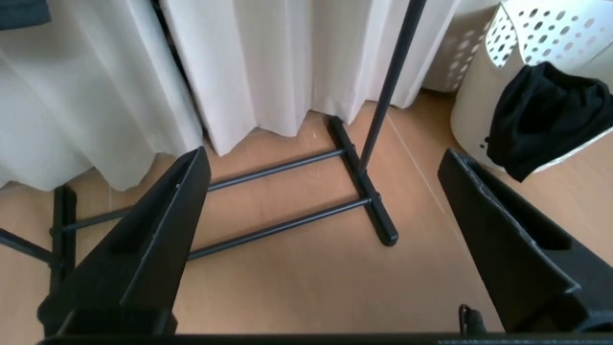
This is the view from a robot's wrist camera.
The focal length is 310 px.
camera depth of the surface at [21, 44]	19.0 in
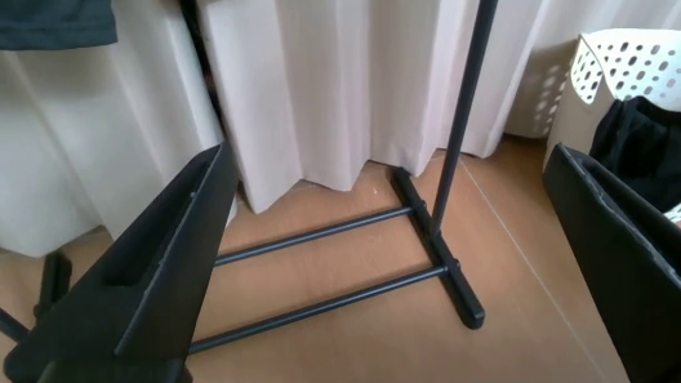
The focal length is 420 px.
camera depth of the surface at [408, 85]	33.2 in
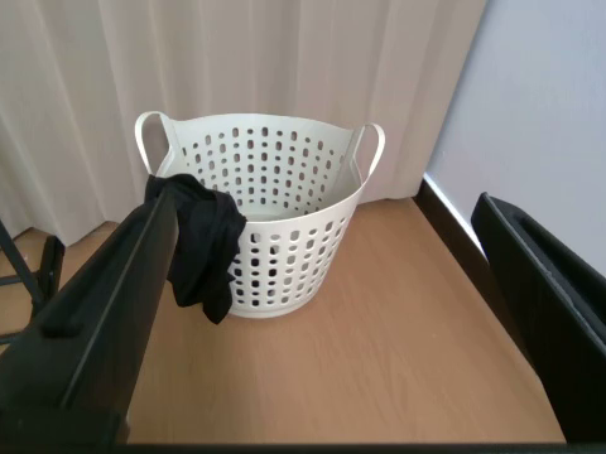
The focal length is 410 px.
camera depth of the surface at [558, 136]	31.9 in
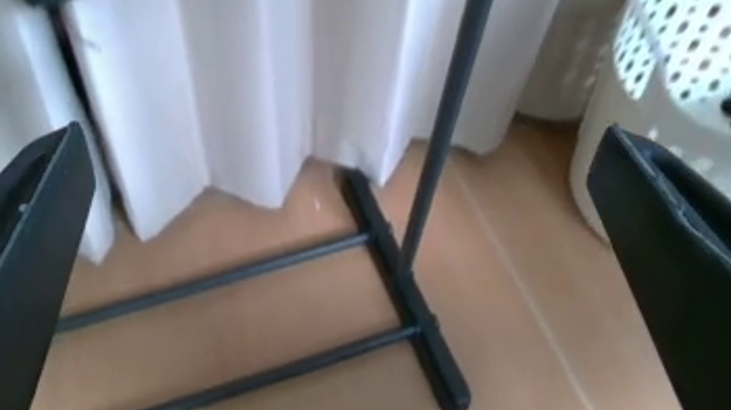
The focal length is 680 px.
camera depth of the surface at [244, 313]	39.8 in
